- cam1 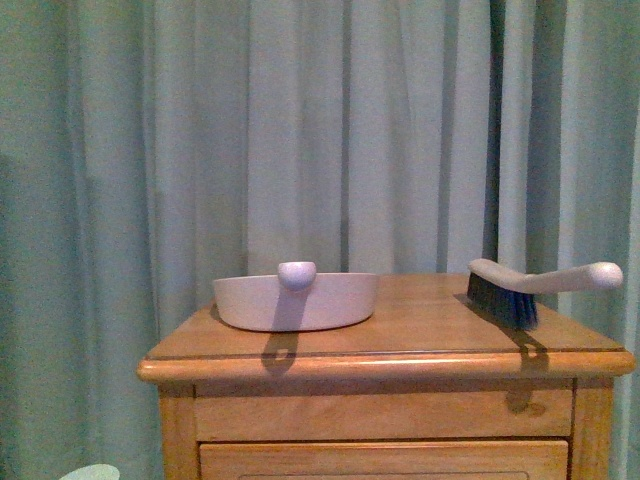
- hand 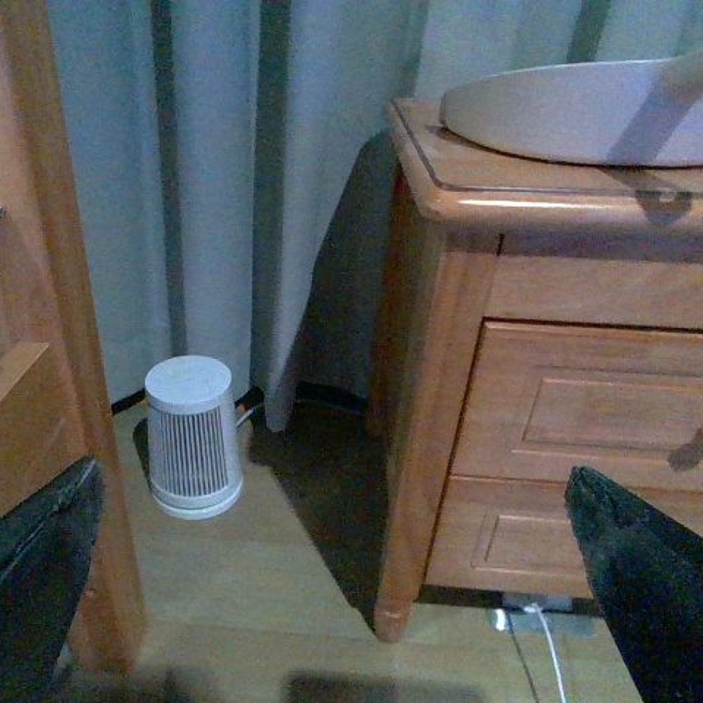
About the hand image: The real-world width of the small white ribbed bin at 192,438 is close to 0.11 m.
